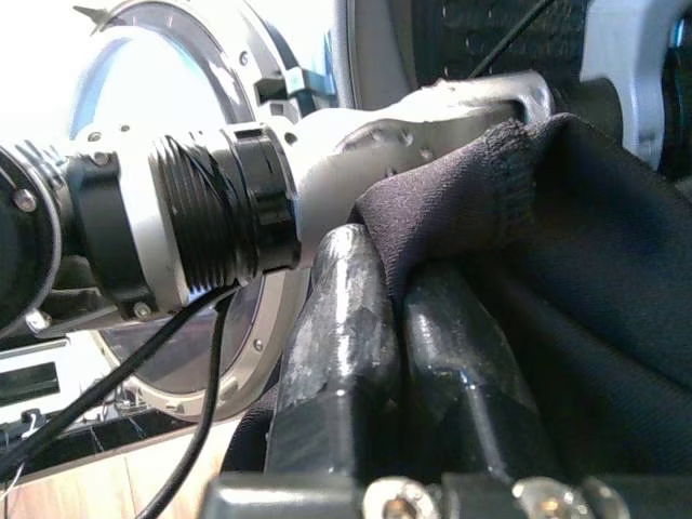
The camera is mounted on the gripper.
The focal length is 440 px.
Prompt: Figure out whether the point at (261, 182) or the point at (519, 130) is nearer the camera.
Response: The point at (519, 130)

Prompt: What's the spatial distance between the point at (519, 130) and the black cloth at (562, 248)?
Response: 2.9 cm

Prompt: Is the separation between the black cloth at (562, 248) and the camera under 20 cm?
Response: Yes

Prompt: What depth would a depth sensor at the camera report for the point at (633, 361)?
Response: 7.3 cm

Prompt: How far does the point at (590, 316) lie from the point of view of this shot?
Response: 8.1 cm

